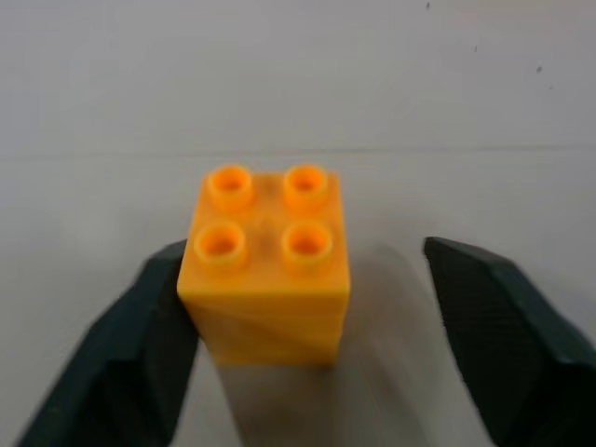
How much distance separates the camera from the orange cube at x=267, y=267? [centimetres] Looks like 6.9 centimetres.
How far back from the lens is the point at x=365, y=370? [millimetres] I'd say 89 millimetres.
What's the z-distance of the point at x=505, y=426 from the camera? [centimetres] About 6.5 centimetres from the camera.
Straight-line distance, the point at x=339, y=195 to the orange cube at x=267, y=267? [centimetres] Around 2.5 centimetres.
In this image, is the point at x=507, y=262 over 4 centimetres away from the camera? Yes.
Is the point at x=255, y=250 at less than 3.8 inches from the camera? Yes.
